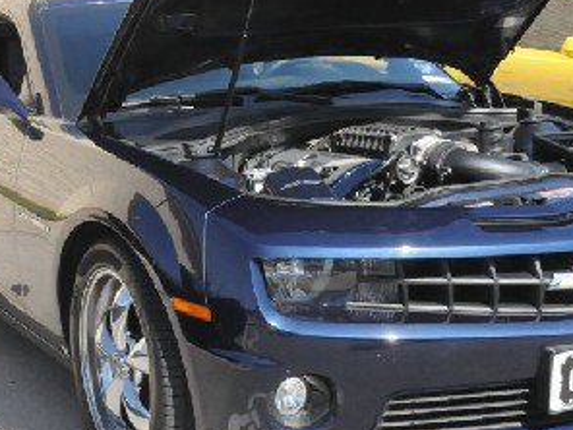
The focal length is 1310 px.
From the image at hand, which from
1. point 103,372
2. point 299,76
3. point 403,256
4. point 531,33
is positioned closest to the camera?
point 403,256

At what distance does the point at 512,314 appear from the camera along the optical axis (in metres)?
3.40

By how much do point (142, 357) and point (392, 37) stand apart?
1.82 m

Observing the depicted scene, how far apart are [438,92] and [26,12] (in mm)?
1600

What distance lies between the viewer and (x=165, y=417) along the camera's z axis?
11.6 ft

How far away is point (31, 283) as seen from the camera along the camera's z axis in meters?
4.37

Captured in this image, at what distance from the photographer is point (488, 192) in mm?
3701

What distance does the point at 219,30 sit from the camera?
169 inches

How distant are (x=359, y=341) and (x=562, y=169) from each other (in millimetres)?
1332

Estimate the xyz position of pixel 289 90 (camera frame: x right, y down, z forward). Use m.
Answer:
(0.01, -0.45, 4.76)

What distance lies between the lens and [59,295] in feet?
13.7

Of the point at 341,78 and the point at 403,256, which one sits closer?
the point at 403,256

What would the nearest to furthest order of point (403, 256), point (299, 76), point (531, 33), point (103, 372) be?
1. point (403, 256)
2. point (103, 372)
3. point (299, 76)
4. point (531, 33)

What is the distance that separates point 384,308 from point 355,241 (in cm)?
19

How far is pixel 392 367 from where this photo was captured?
3.31m

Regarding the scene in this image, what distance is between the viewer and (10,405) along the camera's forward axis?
15.1 feet

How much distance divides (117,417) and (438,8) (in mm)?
2011

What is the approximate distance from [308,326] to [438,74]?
85.8 inches

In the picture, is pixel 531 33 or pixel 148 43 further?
pixel 531 33

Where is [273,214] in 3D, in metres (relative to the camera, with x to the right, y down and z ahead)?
(-0.03, 0.00, 3.42)

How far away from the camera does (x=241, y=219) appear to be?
3416 millimetres

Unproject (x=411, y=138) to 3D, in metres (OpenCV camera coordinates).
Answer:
(0.41, -0.25, 4.33)
